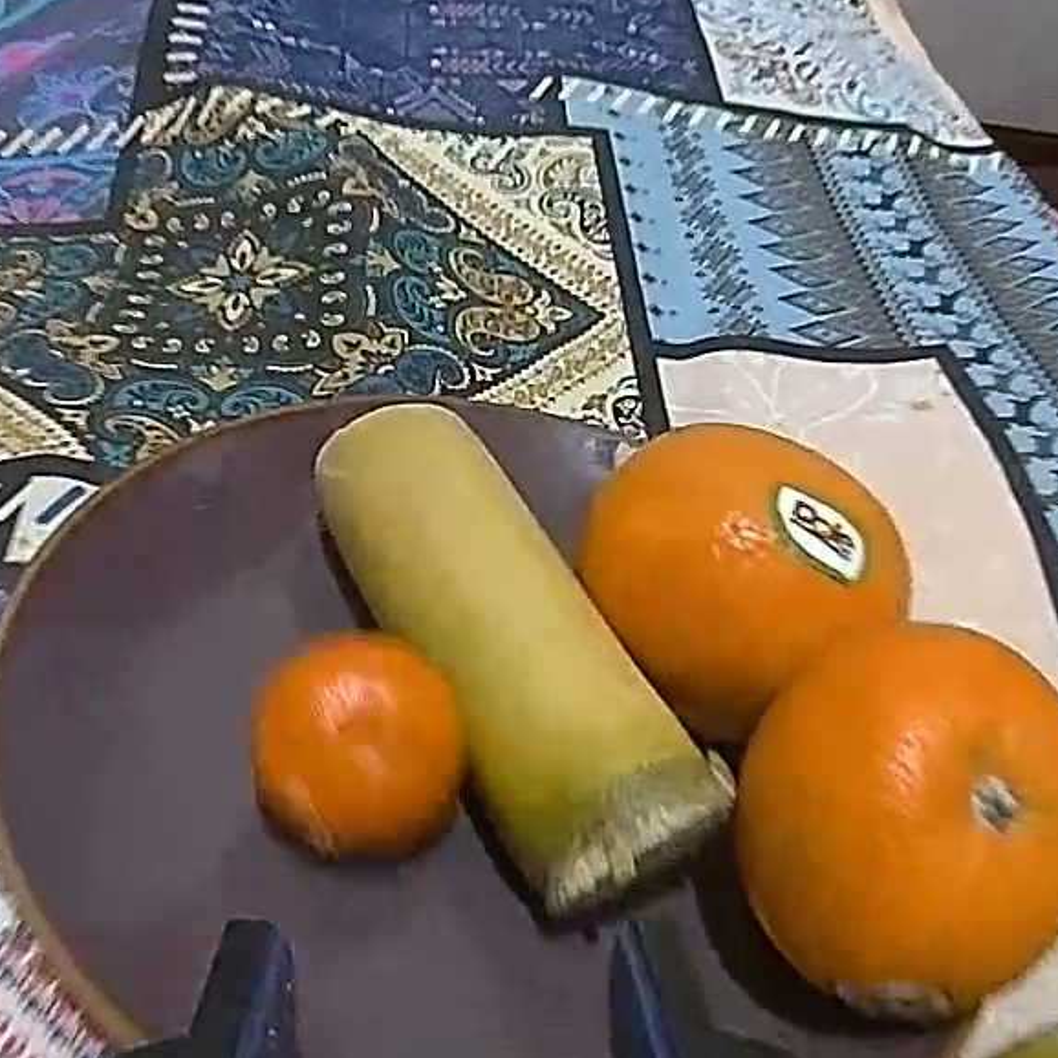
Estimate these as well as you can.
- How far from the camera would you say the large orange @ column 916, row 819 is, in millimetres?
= 153
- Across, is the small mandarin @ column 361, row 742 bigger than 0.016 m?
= Yes.
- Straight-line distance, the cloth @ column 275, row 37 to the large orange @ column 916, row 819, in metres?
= 0.335
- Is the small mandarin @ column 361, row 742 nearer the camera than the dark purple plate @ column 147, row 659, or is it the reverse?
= small mandarin
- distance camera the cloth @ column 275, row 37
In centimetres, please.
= 34.5
